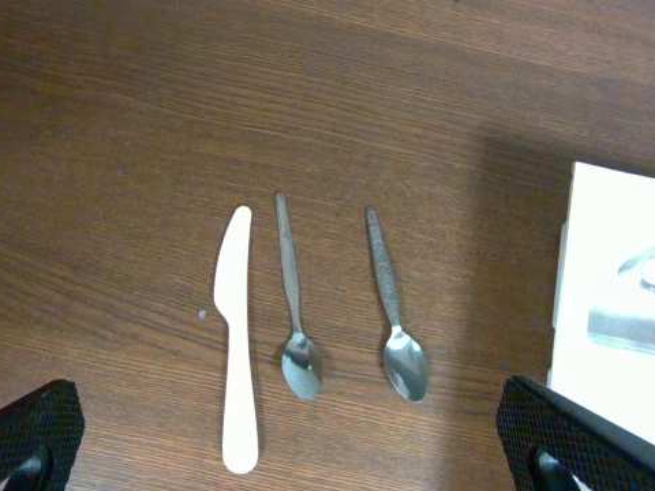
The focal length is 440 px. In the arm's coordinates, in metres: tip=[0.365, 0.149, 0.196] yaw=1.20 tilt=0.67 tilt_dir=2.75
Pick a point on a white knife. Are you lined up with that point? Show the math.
White knife: pixel (229, 284)
Going straight down, the gripper lands at: (285, 362)
Gap right in the image ≈ -0.038 m
Gap up in the image ≈ 0.052 m
Image right, in the arm's axes = (cos(yaw), sin(yaw)) = (cos(1.20), sin(1.20)) = (0.362, 0.932)
Image up, in the arm's axes = (-sin(yaw), cos(yaw)) = (-0.932, 0.362)
Move = gap right · image right + gap up · image up = -0.038 · (0.362, 0.932) + 0.052 · (-0.932, 0.362) = (-0.062, -0.017) m
Target = tip + move = (0.365, 0.149) + (-0.062, -0.017) = (0.303, 0.132) m
Distance to move = √((-0.062)² + (-0.017)²) = 0.064 m
Lined up (within 0.02 m)? 0.064 ≥ 0.02, so no
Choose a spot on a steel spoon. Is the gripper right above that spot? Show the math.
Steel spoon: pixel (405, 362)
Going straight down, the gripper lands at: (285, 362)
Gap right in the image ≈ 0.081 m
Gap up in the image ≈ 0.001 m
Image right, in the arm's axes = (cos(yaw), sin(yaw)) = (cos(1.20), sin(1.20)) = (0.362, 0.932)
Image up, in the arm's axes = (-sin(yaw), cos(yaw)) = (-0.932, 0.362)
Move = gap right · image right + gap up · image up = 0.081 · (0.362, 0.932) + 0.001 · (-0.932, 0.362) = (0.028, 0.076) m
Target = tip + move = (0.365, 0.149) + (0.028, 0.076) = (0.393, 0.225) m
Distance to move = √(0.028² + 0.076²) = 0.081 m
Lined up (within 0.02 m)? 0.081 ≥ 0.02, so no
